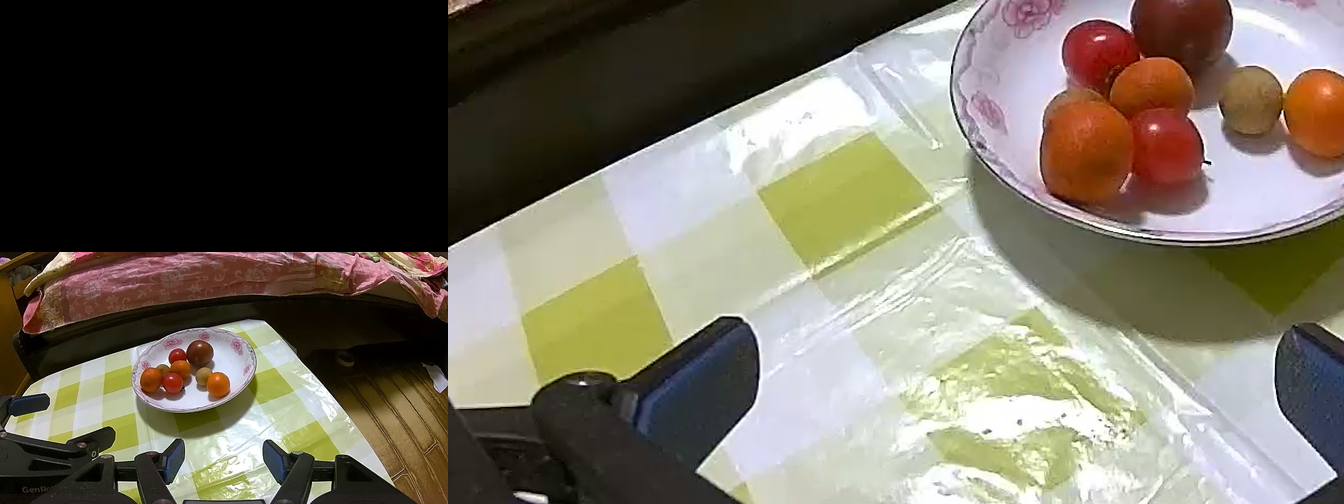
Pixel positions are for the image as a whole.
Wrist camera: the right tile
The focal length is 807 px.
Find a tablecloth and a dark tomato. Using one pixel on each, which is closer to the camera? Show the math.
Tablecloth: at (1011, 396), depth ≈ 23.6 cm
Dark tomato: at (1179, 18), depth ≈ 30.3 cm
Comparison: 23.6 < 30.3
Answer: tablecloth
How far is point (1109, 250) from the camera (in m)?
0.274
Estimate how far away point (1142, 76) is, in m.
0.287
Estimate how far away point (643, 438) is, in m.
0.077
